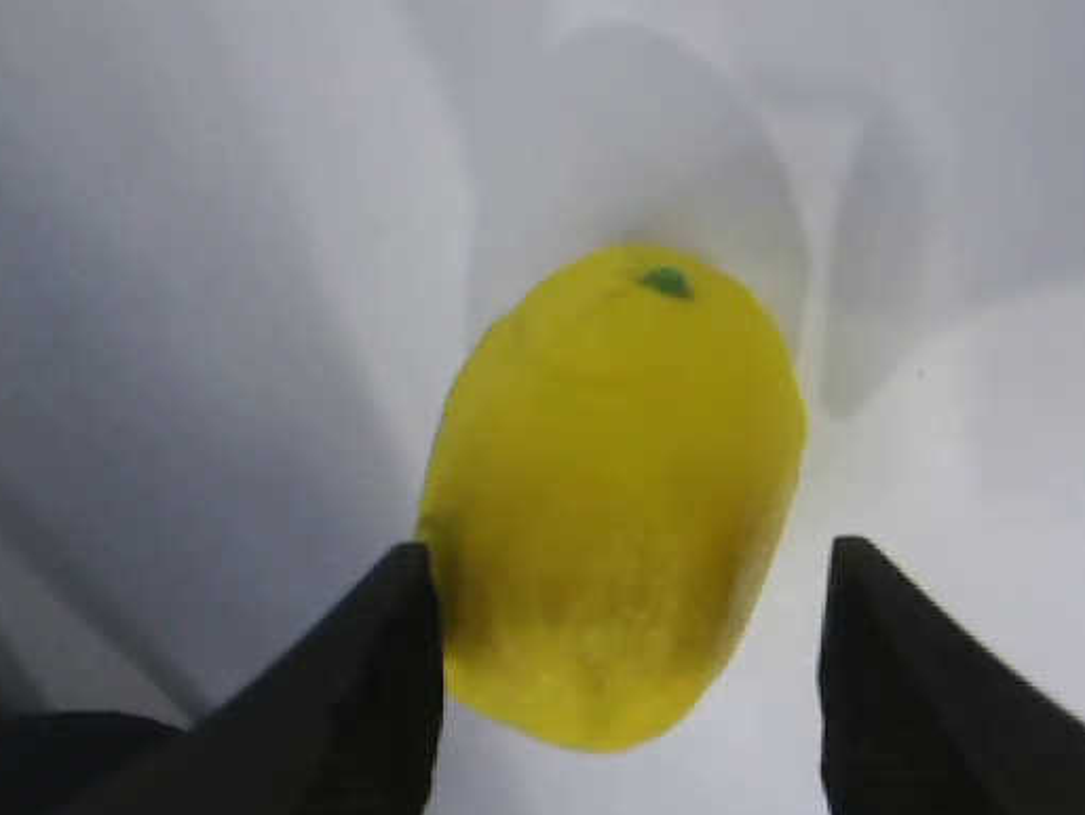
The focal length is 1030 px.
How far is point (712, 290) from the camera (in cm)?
14.5
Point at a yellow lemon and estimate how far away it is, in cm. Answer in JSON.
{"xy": [615, 459], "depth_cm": 12.0}
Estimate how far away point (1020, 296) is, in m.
0.137
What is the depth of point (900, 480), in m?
0.154
